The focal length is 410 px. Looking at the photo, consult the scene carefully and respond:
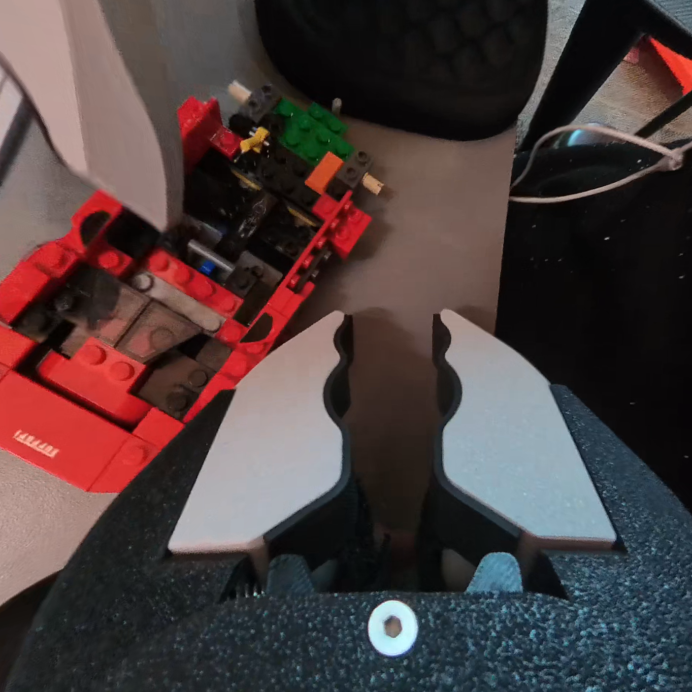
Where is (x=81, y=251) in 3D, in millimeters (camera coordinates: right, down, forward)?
(-71, -26, 121)

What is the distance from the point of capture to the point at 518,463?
0.237 feet

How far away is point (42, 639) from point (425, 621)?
49mm

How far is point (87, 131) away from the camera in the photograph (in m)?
0.080

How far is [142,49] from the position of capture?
76 millimetres

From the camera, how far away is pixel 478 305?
0.544 ft

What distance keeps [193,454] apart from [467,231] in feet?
0.454

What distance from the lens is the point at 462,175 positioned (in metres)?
0.174

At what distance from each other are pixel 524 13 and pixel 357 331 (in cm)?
15.6

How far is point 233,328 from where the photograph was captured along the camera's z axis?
0.128 meters

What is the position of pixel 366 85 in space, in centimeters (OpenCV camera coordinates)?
(0.9, -10.1, 15.7)

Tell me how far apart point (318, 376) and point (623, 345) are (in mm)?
134

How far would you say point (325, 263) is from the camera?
0.159 metres

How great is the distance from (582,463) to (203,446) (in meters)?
0.072

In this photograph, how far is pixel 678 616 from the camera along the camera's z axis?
4.9cm

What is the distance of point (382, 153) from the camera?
0.170 m

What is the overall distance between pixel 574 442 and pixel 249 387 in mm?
71

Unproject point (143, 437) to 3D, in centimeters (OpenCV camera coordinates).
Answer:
(-5.1, 2.4, 11.3)
